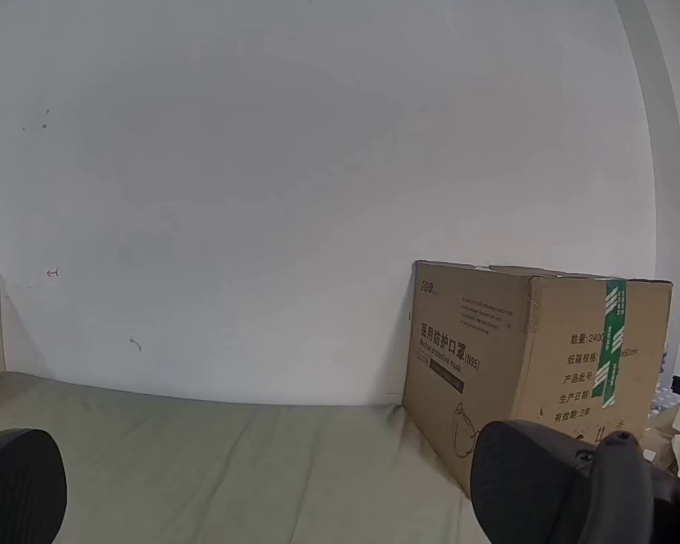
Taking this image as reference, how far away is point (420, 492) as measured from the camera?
0.725m

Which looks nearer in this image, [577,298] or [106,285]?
[577,298]

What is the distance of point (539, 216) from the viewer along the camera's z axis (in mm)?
1300

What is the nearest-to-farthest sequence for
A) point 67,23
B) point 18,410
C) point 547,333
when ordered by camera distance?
1. point 547,333
2. point 18,410
3. point 67,23

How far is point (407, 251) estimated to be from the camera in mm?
1224

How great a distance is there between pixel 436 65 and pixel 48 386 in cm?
181.3

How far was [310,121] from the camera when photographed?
1136mm

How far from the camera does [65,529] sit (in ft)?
1.327

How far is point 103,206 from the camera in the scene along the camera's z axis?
1.029 m

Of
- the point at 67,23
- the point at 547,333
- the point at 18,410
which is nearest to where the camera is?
the point at 547,333

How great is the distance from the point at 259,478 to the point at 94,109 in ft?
4.178

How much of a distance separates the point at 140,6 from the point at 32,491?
1.556m

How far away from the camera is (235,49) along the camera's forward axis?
107.4 centimetres

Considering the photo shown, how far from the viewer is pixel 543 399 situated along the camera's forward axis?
655 mm

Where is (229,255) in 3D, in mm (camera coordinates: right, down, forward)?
(-349, -50, 1121)

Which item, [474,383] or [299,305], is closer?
[474,383]

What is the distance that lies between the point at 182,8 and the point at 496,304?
1391 millimetres

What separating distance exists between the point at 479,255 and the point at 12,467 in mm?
1354

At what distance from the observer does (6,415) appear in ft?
2.223

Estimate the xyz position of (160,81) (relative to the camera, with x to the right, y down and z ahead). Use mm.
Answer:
(-591, -663, 1033)

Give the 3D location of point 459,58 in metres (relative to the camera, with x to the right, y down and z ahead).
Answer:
(0.490, -0.791, 1.207)

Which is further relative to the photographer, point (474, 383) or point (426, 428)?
point (426, 428)

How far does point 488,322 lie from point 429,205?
0.559 meters
